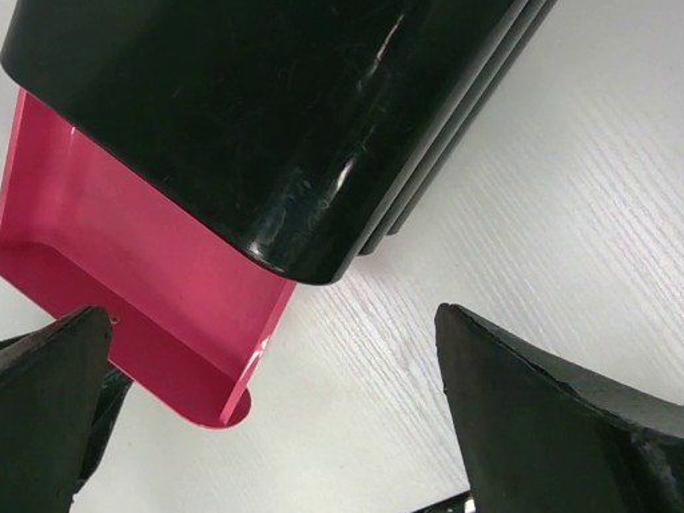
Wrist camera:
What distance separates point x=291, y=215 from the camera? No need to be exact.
approximately 0.22 meters
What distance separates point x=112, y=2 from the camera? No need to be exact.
approximately 0.22 meters
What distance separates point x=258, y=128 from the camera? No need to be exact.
approximately 0.21 meters
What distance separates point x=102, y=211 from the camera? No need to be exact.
approximately 0.33 meters
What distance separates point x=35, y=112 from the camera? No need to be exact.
approximately 0.28 meters
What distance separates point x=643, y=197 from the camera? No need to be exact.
approximately 0.35 meters
